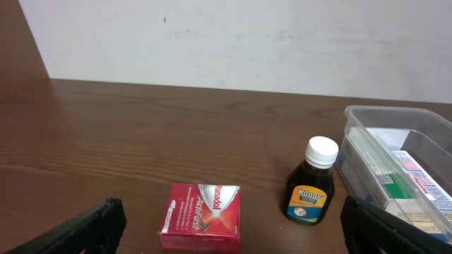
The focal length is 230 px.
width of the bottle: 4.8 cm
farther from camera (the container located at x=383, y=136 vs the red box): The container
estimated 3D distance, the red box located at x=200, y=228 to the bottle located at x=309, y=188: 12.4 cm
